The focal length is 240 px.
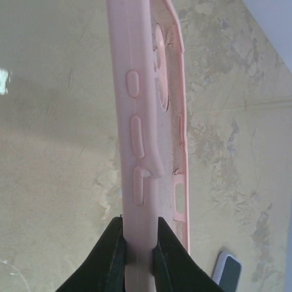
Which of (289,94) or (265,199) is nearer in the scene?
(265,199)

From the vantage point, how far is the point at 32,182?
0.182 m

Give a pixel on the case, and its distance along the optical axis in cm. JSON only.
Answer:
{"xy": [140, 122], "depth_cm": 6.6}

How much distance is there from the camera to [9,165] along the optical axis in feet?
0.558

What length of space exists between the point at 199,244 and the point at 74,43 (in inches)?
12.11

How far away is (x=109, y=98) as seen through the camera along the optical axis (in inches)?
9.14

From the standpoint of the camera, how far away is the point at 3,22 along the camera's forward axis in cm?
16.5

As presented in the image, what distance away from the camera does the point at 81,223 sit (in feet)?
0.698

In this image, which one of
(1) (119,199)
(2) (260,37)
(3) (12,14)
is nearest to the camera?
(3) (12,14)

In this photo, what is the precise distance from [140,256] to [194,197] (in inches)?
10.85

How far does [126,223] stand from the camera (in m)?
0.071

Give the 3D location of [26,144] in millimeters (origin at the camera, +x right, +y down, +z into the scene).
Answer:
(-92, -2, 178)

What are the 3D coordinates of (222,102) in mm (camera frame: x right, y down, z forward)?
(122, -71, 387)

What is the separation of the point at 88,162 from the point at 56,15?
0.417 feet

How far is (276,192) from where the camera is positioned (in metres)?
0.577

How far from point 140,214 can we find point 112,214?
0.581 ft

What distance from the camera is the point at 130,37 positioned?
64mm

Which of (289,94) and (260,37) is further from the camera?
(289,94)
